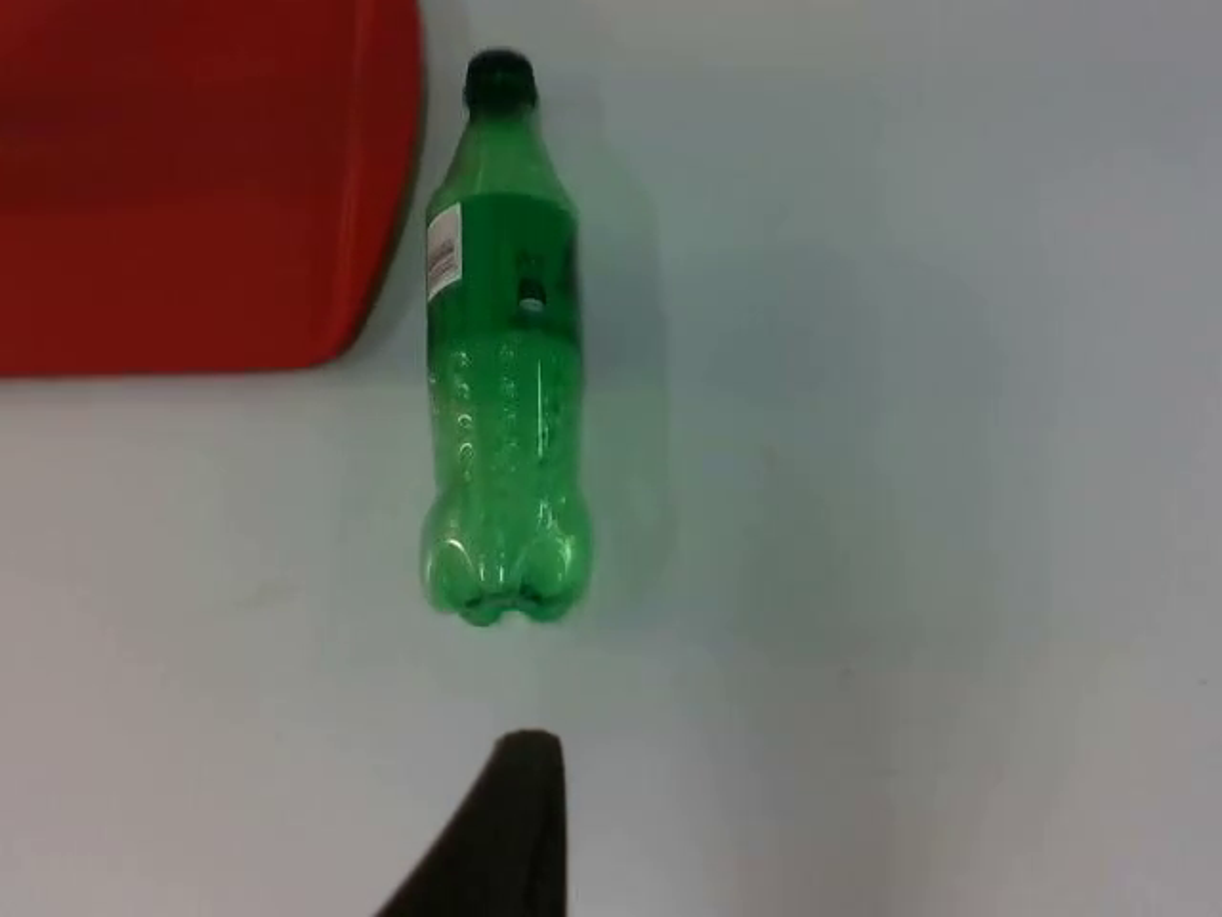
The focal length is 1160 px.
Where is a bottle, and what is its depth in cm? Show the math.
Position in the image: (506, 545)
Edges: (428, 338), (579, 338)
Span in pixels = 579 - 428 = 151 px
Physical span ~ 5.7 cm
Depth = focal length * physical span / span in pixels = 1160 * 5.7 / 151 = 43.8 cm
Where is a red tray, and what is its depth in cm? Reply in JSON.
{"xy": [210, 153], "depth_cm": 53.1}
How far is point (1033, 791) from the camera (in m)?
0.41
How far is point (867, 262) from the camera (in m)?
0.49
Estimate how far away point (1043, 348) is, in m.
0.47
